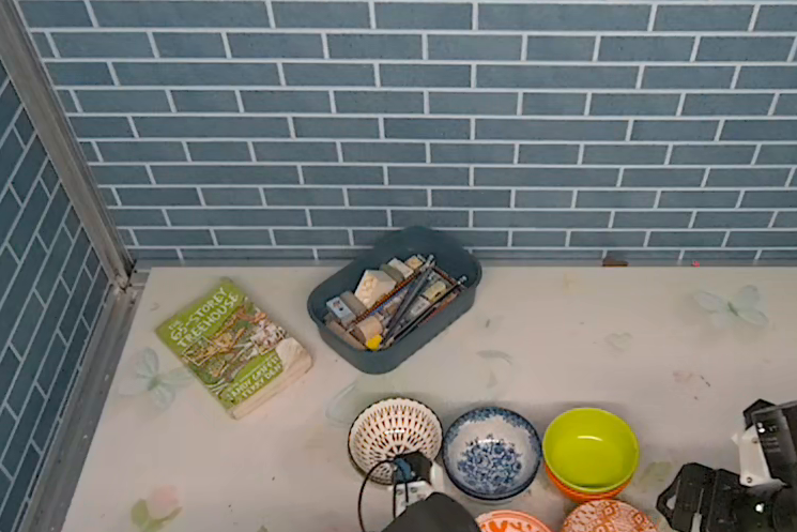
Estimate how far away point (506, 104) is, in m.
1.047
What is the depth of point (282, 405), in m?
1.067
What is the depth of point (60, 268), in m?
1.113
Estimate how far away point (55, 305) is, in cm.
108.3
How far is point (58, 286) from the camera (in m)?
1.098
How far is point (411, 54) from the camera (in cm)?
99.7
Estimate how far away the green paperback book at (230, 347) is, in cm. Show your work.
Actual span ≈ 12.2 cm
Endpoints: (196, 376), (265, 318)
Span in the image = √((265 - 196)² + (376 - 318)²) = 90 px
Focal length ≈ 790 px
Depth = focal length · actual span / span in the image = 790 · 12.2 / 90 = 107.1 cm
